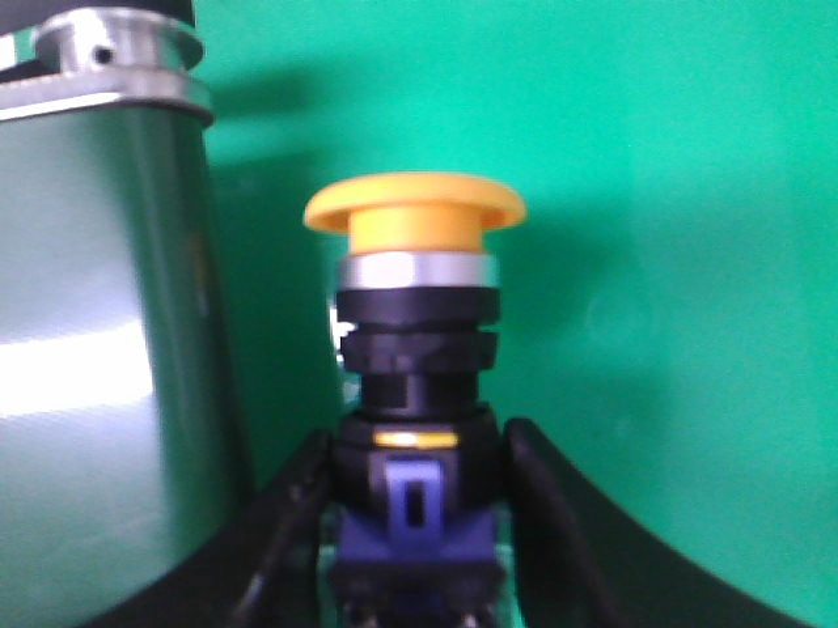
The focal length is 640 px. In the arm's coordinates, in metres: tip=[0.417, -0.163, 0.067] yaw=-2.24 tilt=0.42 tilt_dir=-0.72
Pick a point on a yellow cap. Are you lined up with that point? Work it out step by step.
Yellow cap: at (397, 209)
Spot straight below the gripper: (431, 475)
Error right in the picture: about -0.005 m
Error up in the picture: about 0.046 m
Picture right, in the arm's axes = (cos(yaw), sin(yaw)) = (cos(-2.24), sin(-2.24)) = (-0.620, -0.784)
Picture up, in the arm's axes = (-sin(yaw), cos(yaw)) = (0.784, -0.620)
Move = error right * picture right + error up * picture up = -0.005 * (-0.620, -0.784) + 0.046 * (0.784, -0.620) = (0.039, -0.025) m
Target = tip + move = (0.417, -0.163) + (0.039, -0.025) = (0.456, -0.188) m
Distance to move = sqrt(0.039^2 + (-0.025)^2) = 0.046 m
Lined up (within 0.02 m)? 0.046 >= 0.02, so no
